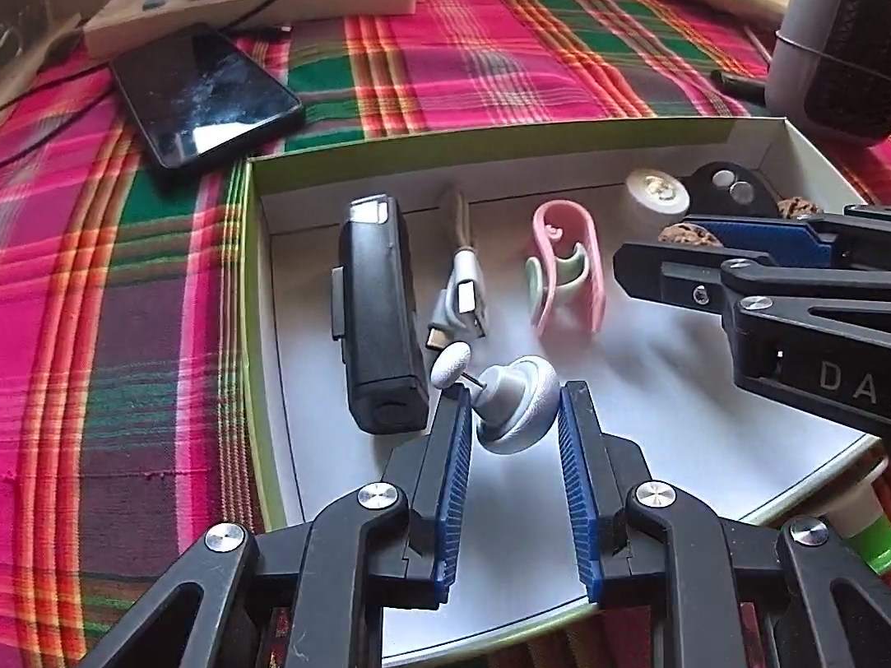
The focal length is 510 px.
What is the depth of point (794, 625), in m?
0.049
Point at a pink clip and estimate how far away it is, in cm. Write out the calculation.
Location: (561, 224)
Opposite edges: (526, 269), (603, 265)
Span in the image = √((603 − 526)² + (269 − 265)²) = 77 px
Physical span ≈ 2.5 cm
Depth = focal length × physical span ÷ span in the image = 510 × 2.5 ÷ 77 = 16.6 cm
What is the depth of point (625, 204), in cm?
18.9
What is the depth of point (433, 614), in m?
0.102
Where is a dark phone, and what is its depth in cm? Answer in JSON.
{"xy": [200, 101], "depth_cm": 20.7}
